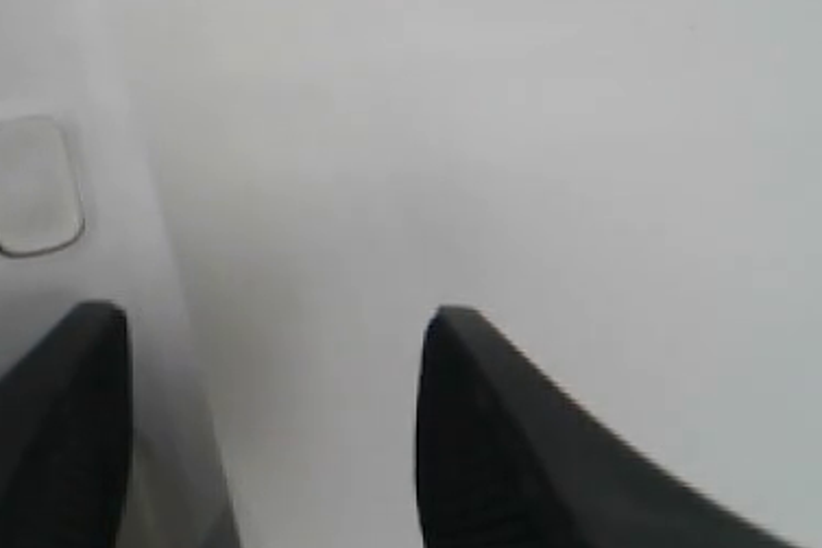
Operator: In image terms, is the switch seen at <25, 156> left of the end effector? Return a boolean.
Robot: true
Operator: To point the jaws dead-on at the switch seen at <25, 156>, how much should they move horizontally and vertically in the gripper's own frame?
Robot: left: 0.032 meters and up: 0.022 meters
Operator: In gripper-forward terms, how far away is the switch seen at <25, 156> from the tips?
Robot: 0.031 meters
